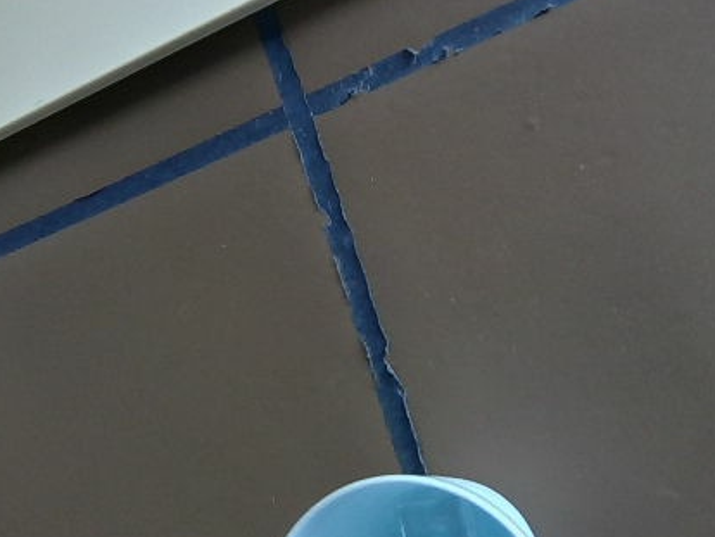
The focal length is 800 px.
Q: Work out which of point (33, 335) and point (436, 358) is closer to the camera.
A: point (436, 358)
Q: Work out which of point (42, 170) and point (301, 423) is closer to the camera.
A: point (301, 423)
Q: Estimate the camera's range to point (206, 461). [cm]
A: around 30.5 centimetres
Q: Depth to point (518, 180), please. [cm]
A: around 28.6 centimetres
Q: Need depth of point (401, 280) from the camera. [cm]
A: around 29.3 centimetres
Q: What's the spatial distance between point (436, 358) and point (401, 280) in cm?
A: around 3.1 centimetres
